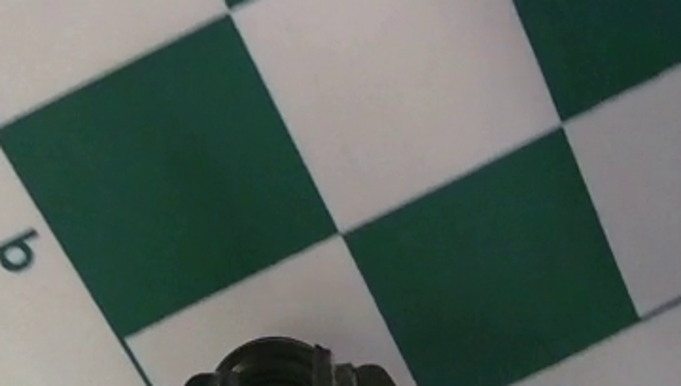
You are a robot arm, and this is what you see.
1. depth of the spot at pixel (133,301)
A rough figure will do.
12 centimeters
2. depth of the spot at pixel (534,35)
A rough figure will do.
12 centimeters
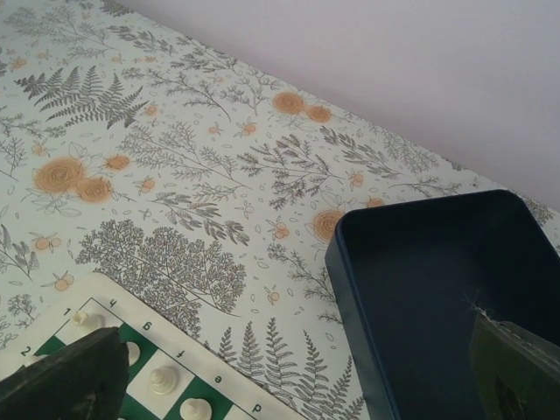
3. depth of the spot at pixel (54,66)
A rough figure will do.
47 centimeters
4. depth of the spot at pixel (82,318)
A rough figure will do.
31 centimeters
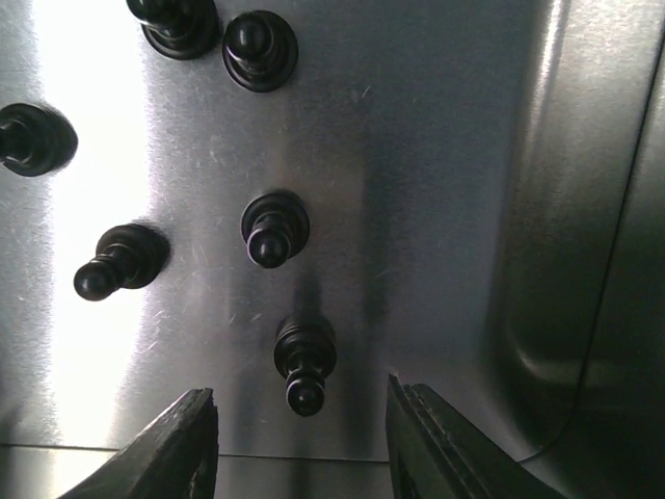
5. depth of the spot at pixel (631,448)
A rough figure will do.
10 centimeters
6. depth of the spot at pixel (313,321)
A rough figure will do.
11 centimeters
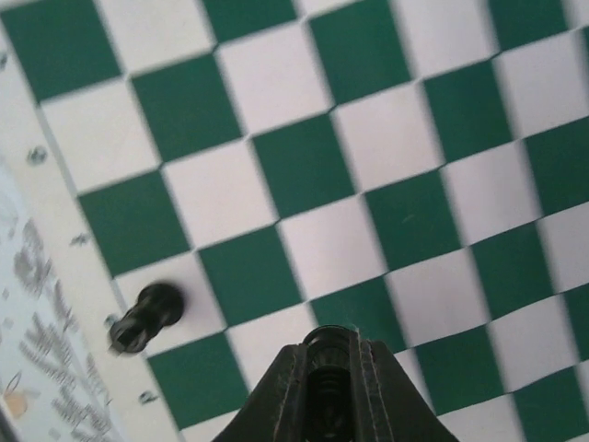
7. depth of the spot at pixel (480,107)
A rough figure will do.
16 centimeters
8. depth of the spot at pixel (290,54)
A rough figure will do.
16 centimeters
